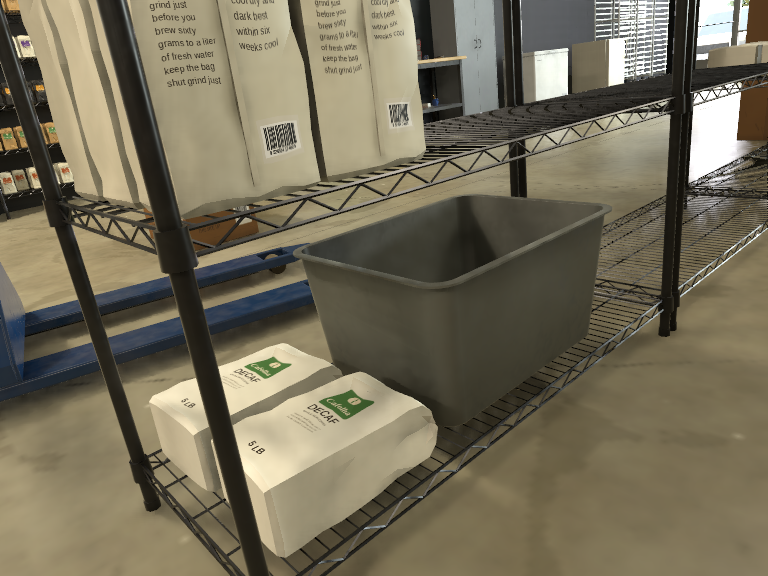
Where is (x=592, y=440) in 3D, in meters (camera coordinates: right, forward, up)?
(0.419, 1.139, -0.306)

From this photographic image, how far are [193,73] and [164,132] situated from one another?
0.222 ft

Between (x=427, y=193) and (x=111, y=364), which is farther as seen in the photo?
(x=427, y=193)

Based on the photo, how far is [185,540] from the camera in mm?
1014

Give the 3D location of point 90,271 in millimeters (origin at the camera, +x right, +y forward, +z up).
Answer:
(-1480, 2860, 83)

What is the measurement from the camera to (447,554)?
91.4 centimetres

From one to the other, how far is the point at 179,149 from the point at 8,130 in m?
5.202

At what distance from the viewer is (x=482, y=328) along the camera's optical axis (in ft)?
3.313

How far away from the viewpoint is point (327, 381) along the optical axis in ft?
3.593

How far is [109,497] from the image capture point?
1.154 m

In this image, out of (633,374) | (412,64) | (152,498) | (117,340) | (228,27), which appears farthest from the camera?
(117,340)

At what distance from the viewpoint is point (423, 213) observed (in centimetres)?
143.9

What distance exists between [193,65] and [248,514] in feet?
1.683

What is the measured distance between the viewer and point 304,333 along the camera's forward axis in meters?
1.812

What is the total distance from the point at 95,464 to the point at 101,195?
73.9 centimetres

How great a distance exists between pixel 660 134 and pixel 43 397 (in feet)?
16.272

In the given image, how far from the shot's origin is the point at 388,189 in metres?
3.994

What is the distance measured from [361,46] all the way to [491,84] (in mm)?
8657

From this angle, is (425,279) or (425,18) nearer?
(425,279)

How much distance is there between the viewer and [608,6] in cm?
1140.2

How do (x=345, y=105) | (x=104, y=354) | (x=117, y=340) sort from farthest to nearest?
(x=117, y=340), (x=104, y=354), (x=345, y=105)

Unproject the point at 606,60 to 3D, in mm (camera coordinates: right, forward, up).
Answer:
(4072, 10379, 4163)
